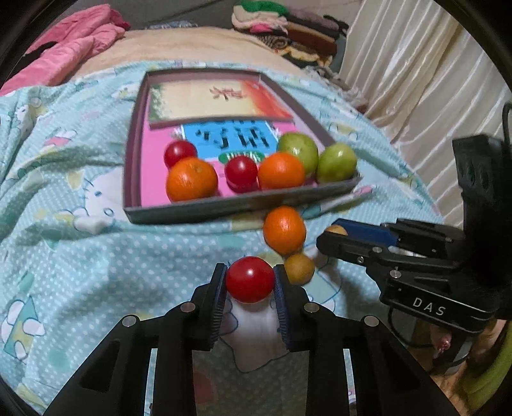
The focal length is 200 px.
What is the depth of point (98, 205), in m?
0.133
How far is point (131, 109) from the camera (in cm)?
20.5
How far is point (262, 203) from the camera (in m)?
0.152
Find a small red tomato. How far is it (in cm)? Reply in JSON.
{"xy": [249, 277], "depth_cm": 10.4}
